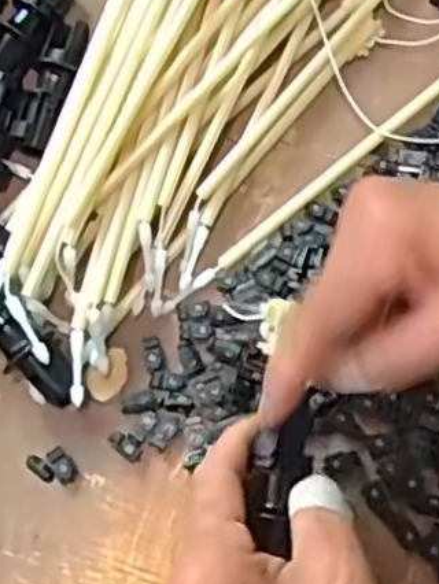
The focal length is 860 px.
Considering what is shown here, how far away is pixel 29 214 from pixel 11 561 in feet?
0.47

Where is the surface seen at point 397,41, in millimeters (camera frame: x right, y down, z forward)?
(87, -123, 406)

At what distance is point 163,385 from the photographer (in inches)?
14.95

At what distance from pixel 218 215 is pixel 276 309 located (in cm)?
8.3

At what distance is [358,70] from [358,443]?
6.93 inches

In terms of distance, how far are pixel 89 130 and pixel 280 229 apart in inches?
3.81

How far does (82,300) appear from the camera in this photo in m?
0.37

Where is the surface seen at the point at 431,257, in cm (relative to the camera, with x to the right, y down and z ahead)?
(7.0, -1.2, 27.9)

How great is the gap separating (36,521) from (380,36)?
0.27 metres

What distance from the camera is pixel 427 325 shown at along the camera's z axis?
0.928 feet

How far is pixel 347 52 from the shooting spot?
40.6 cm

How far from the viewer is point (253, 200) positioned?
1.316ft

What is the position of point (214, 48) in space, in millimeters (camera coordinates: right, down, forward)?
(-2, -114, 396)

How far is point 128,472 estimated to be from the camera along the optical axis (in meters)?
0.38

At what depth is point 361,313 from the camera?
287mm

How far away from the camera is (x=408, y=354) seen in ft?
0.94

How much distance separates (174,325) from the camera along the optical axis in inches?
15.23
